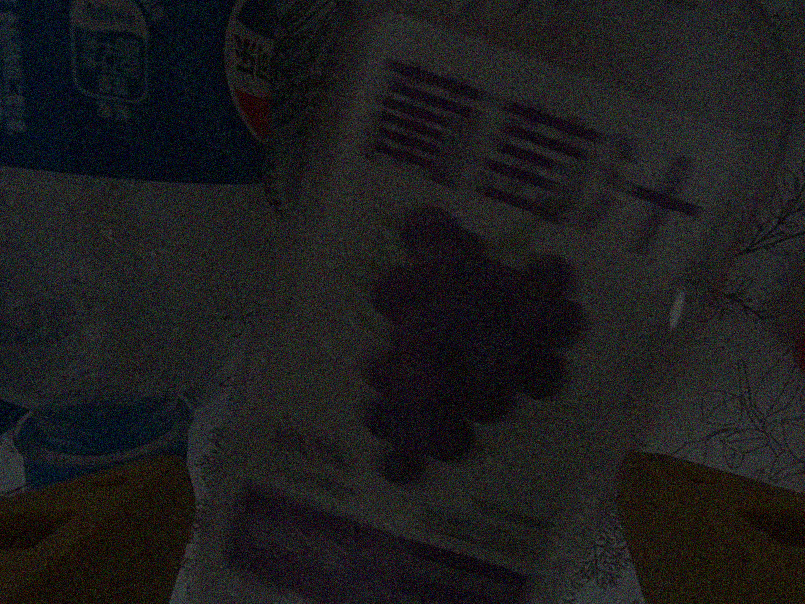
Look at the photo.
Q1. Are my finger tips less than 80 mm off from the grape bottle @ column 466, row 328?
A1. Yes.

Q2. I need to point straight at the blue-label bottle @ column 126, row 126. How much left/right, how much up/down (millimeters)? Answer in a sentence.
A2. Move 39 mm left and 64 mm up to align with the blue-label bottle @ column 126, row 126.

